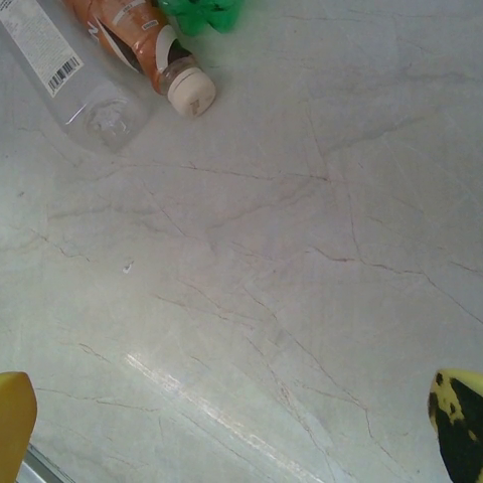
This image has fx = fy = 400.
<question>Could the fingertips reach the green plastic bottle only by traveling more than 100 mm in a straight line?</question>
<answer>yes</answer>
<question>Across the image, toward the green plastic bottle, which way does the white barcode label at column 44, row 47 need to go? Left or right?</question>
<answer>right</answer>
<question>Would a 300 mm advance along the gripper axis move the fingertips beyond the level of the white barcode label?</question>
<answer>yes</answer>
